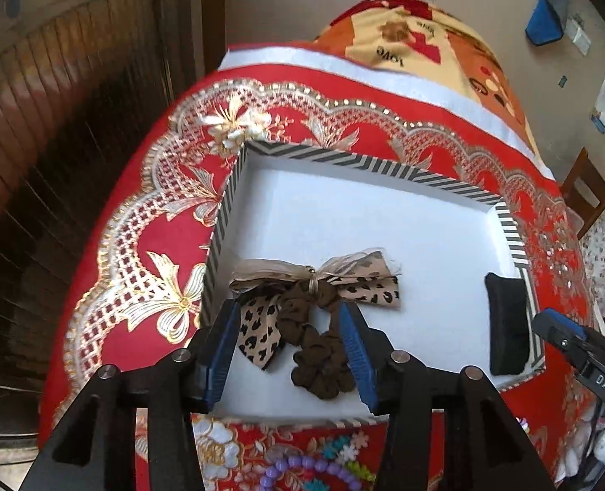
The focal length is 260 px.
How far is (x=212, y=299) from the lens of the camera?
0.163 meters

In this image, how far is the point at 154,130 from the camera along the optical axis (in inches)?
10.18

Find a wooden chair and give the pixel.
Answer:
(587, 190)

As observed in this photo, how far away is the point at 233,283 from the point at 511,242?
31.8 cm

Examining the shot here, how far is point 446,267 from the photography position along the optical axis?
234 millimetres

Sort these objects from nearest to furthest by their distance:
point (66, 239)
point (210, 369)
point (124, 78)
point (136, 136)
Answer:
1. point (210, 369)
2. point (66, 239)
3. point (124, 78)
4. point (136, 136)

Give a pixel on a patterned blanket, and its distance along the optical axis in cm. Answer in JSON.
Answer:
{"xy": [409, 38], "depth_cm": 35.3}

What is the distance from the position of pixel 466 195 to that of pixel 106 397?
355mm

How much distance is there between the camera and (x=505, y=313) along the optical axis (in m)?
0.191

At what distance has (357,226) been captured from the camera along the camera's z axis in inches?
9.39

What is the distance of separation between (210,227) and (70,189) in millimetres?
251

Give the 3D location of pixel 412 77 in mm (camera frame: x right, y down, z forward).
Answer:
(175, -261, 317)

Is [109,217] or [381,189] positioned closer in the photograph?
[109,217]

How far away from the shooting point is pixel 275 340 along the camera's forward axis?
16.4 cm

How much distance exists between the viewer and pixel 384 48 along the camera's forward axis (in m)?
0.315

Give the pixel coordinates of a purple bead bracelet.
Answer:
[308, 485]

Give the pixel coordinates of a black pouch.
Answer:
[507,323]

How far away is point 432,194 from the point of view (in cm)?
27.4

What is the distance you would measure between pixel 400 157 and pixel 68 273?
1.600ft

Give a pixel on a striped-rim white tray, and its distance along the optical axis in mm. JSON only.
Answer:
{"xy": [336, 158], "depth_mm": 242}

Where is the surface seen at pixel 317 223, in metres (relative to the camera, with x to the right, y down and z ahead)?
(0.013, -0.020, 0.232)

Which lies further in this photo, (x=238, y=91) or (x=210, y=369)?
(x=238, y=91)

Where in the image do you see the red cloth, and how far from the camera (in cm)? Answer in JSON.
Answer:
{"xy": [132, 240], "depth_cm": 19.5}
